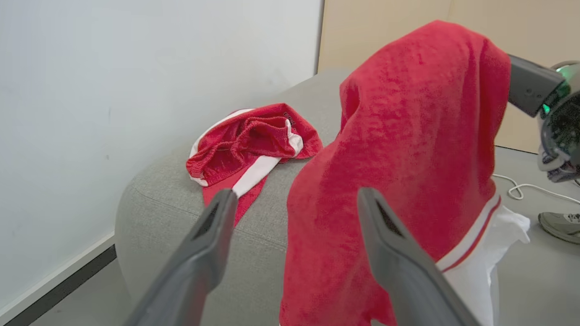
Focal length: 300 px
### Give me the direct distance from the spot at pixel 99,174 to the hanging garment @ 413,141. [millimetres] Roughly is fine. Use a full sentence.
The distance of the spot at pixel 99,174 from the hanging garment @ 413,141 is about 671 mm.

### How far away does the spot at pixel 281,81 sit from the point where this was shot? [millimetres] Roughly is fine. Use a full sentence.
The spot at pixel 281,81 sits 1328 mm from the camera.

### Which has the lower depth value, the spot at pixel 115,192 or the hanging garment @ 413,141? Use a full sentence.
Between the spot at pixel 115,192 and the hanging garment @ 413,141, the lens is nearest to the hanging garment @ 413,141.

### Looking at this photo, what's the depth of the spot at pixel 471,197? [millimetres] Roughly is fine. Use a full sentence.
In camera coordinates, the spot at pixel 471,197 has a depth of 206 mm.

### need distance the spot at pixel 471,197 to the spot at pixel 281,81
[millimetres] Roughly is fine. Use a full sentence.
As the crow flies, the spot at pixel 471,197 to the spot at pixel 281,81 is 1196 mm.

